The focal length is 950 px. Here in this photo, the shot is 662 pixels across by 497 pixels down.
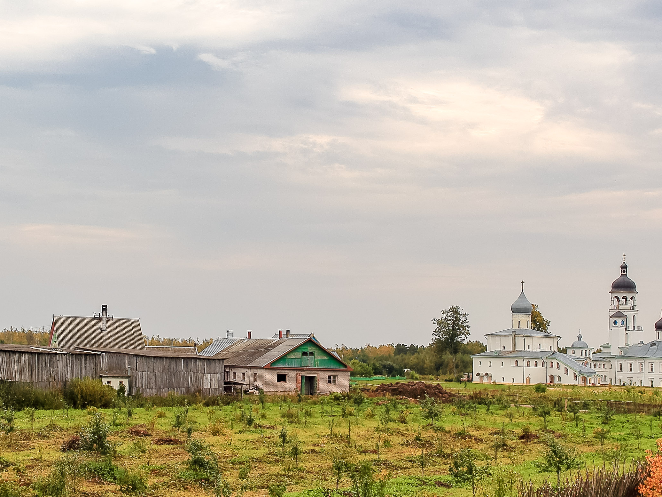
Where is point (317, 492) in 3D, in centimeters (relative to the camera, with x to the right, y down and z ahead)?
(-27, 469, 1791)

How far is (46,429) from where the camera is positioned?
27.5 metres

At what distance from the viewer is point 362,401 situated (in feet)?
151

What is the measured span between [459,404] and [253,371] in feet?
42.4

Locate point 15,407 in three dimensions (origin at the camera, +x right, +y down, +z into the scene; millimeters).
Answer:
(-11842, 5994, 34610)

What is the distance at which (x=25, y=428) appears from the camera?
27.6 metres

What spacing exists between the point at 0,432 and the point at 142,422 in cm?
556

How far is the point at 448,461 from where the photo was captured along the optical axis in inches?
936

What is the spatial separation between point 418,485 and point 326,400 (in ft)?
90.9

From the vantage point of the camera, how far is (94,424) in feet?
79.6

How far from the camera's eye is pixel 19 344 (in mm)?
50601

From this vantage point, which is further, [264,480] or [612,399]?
[612,399]

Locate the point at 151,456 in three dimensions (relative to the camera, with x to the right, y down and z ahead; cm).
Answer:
(-434, 503, 2237)

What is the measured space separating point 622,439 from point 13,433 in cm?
1934

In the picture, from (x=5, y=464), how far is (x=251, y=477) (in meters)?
5.25

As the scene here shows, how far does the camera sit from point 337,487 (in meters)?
18.0

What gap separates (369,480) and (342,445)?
9.21m

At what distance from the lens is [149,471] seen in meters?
19.7

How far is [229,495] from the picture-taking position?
642 inches
